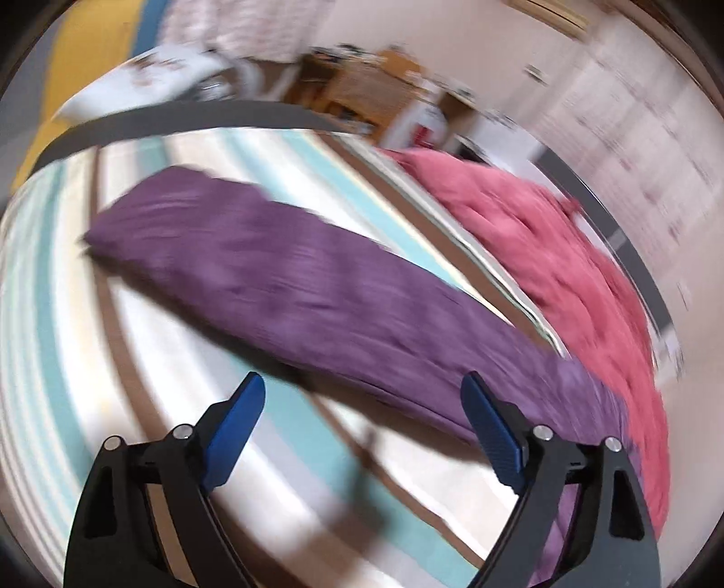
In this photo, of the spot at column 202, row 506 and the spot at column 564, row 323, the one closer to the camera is the spot at column 202, row 506.
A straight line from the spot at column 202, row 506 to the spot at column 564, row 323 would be 58.0 centimeters long.
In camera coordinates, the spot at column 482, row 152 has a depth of 192.5 centimeters.
